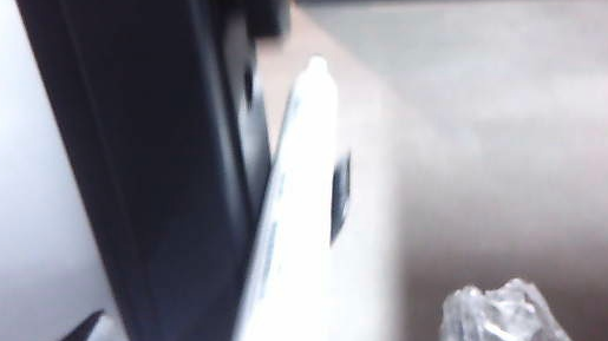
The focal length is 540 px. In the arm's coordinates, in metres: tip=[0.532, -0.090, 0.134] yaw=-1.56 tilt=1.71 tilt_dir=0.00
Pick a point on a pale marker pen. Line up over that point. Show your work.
Pale marker pen: at (292, 204)
Spot straight below the gripper: (277, 315)
Offset right in the image ~ 0.002 m
Offset up in the image ~ 0.020 m
Image right, in the arm's axes = (cos(yaw), sin(yaw)) = (cos(-1.56), sin(-1.56)) = (0.011, -1.000)
Image up, in the arm's axes = (-sin(yaw), cos(yaw)) = (1.000, 0.011)
Move = offset right * image right + offset up * image up = 0.002 * (0.011, -1.000) + 0.020 * (1.000, 0.011) = (0.020, -0.002) m
Target = tip + move = (0.532, -0.090) + (0.020, -0.002) = (0.552, -0.092) m
Distance to move = sqrt(0.020**2 + (-0.002)**2) = 0.02010 m
Lined up before moving (within 0.02 m)? 0.02010 >= 0.02, so no
